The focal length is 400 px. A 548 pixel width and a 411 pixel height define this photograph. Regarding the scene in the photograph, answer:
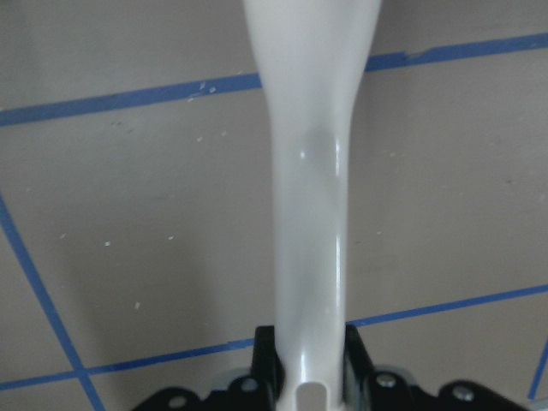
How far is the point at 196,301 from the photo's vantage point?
1.131ft

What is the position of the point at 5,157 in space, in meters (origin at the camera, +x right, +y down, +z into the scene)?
(-0.181, -0.033, 0.266)

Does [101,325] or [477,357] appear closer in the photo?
[101,325]

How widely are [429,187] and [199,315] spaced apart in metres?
0.225

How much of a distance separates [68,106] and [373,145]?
212mm

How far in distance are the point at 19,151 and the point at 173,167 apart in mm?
101

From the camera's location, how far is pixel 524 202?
34.1 cm

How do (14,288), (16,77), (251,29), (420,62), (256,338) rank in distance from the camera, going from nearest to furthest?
(251,29)
(256,338)
(16,77)
(420,62)
(14,288)

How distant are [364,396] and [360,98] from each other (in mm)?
213

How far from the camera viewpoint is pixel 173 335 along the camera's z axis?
0.359m

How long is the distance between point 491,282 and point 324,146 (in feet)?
1.138

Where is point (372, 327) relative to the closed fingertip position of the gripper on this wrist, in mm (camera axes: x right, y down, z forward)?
(84, 61, 229)

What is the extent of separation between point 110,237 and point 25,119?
10.0cm

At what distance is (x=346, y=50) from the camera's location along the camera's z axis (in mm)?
104

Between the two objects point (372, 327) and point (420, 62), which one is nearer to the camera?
point (420, 62)

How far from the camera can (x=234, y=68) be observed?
259mm

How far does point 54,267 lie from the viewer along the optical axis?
31.0 centimetres

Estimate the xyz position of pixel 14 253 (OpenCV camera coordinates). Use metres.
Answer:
(-0.197, 0.035, 0.300)

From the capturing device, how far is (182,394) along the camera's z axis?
107 mm

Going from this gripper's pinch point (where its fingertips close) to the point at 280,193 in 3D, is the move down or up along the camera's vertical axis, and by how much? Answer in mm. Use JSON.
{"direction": "up", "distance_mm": 61}

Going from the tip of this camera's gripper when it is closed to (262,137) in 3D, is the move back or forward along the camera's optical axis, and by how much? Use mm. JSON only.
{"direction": "forward", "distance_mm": 123}

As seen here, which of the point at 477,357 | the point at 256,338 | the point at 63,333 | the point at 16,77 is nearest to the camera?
the point at 256,338

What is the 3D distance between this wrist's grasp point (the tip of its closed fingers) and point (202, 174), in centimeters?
16.6

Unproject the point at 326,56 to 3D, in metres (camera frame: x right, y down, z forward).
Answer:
(0.013, -0.039, 0.102)

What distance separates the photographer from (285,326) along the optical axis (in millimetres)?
120

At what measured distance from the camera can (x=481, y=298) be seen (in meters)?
0.390

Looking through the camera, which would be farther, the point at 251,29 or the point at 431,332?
the point at 431,332
